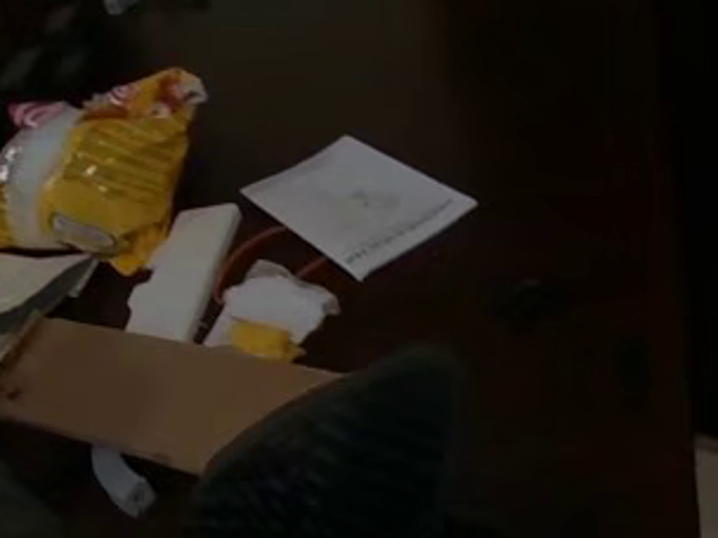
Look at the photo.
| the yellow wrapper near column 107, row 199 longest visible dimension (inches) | 3 |
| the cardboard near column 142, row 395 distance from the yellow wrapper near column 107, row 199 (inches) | 4 |
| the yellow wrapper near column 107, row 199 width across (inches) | 2 |
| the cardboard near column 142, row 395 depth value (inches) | 11 |
